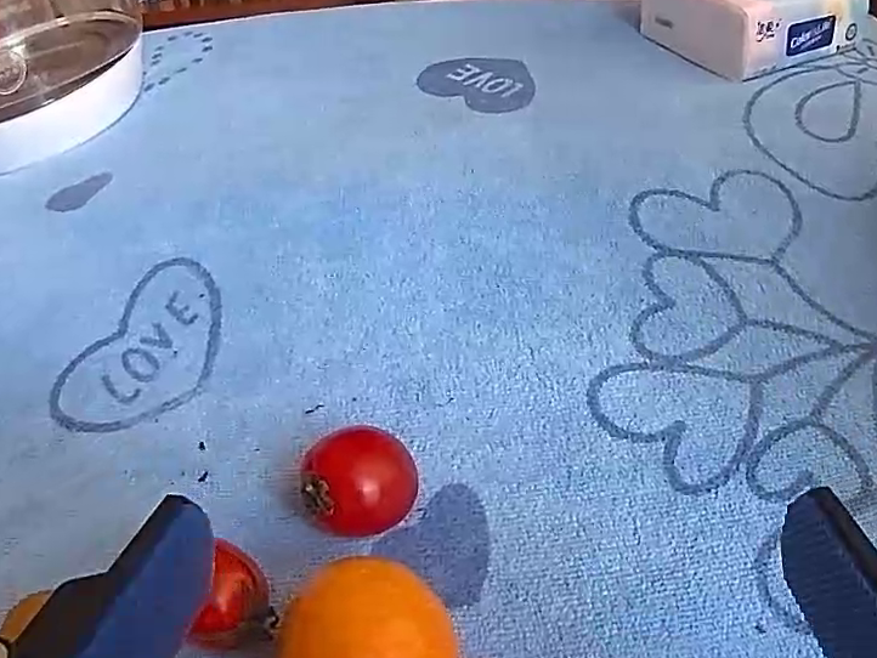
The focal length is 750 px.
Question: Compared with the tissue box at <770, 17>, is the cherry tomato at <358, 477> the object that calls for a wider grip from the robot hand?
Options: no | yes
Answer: no

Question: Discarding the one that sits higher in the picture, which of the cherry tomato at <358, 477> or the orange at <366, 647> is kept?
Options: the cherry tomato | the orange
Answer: the orange

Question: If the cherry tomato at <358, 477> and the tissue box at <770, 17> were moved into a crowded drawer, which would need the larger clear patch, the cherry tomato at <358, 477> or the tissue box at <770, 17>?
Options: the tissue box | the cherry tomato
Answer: the tissue box

